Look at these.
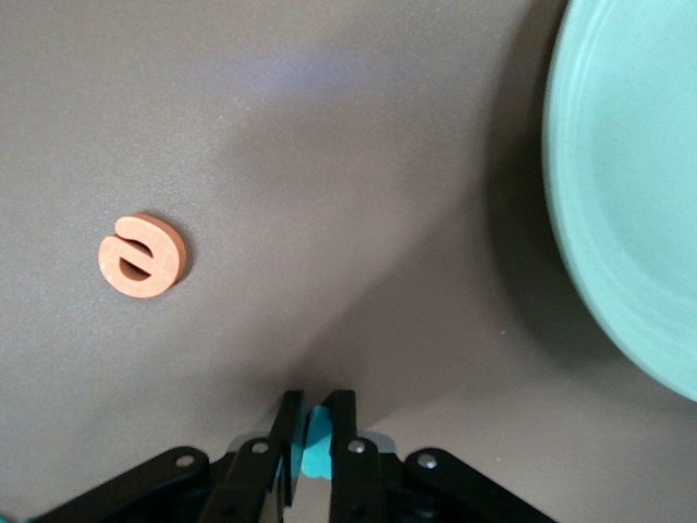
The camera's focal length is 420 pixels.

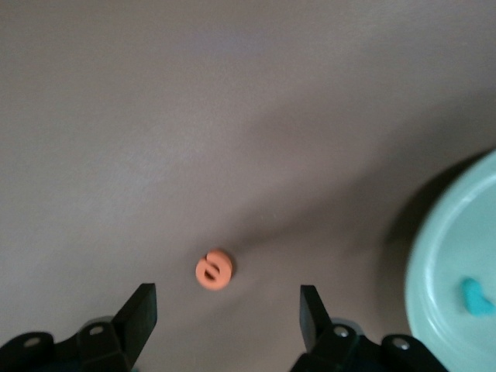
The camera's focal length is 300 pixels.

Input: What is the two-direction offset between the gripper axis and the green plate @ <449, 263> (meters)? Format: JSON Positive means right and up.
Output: {"right_m": 0.147, "up_m": 0.004}
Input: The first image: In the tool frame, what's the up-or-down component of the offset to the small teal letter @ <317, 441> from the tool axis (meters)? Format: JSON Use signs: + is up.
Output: {"up_m": -0.003}
